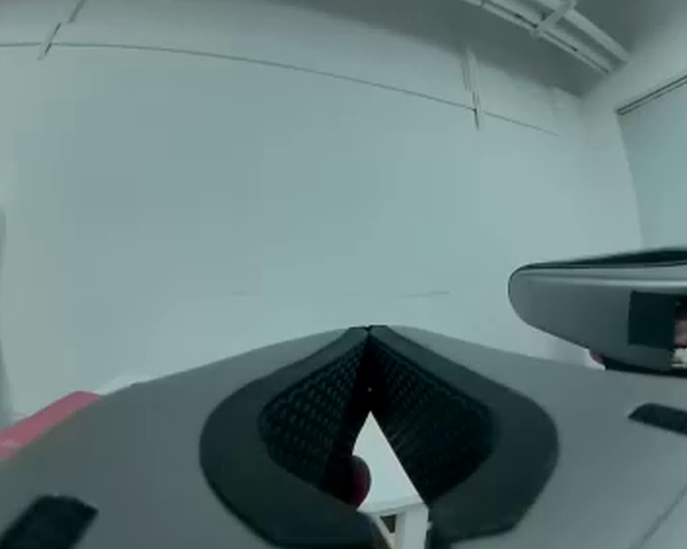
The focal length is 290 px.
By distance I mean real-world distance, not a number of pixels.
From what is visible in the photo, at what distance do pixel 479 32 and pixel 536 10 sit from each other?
50.9 centimetres

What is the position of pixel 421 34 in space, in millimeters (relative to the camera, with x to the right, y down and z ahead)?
(511, -1535, 1440)

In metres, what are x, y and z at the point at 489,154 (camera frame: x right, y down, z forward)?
(0.891, -0.687, 1.544)

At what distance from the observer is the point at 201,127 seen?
3.706ft

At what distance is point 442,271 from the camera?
1.445 meters

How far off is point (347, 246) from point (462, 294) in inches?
25.77

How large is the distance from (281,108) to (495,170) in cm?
128.7

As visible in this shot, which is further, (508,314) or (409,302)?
(508,314)

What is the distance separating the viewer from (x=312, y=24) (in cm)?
124.9

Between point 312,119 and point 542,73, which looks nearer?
point 312,119

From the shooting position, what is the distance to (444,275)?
1.449m

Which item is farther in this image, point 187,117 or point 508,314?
point 508,314

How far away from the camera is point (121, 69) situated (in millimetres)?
999

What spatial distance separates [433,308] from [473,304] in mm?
253

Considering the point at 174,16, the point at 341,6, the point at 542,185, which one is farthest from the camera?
the point at 542,185

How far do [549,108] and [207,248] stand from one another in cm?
254.8

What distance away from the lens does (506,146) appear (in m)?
1.587

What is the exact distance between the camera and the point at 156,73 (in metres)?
1.052

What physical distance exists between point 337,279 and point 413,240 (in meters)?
0.419

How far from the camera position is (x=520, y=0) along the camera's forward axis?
1.107m

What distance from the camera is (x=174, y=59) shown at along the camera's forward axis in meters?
1.067

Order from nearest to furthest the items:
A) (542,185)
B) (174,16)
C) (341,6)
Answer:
(174,16), (341,6), (542,185)

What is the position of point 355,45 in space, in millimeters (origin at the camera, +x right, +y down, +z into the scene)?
(55, -1275, 1318)
